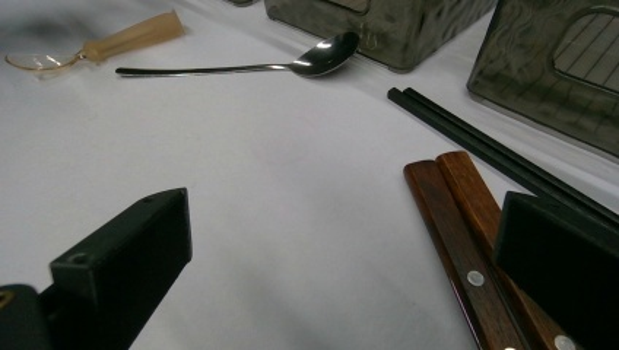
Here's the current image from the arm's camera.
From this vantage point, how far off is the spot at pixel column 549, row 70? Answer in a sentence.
From where the picture was taken, the spot at pixel column 549, row 70 is about 6.1 in away.
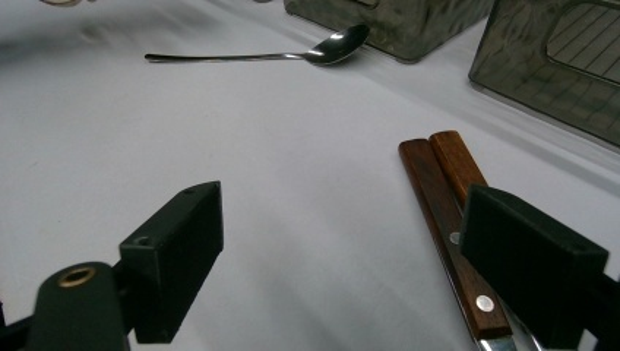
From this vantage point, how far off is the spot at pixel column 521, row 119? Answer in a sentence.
From where the picture was taken, the spot at pixel column 521, row 119 is about 7.3 in away.
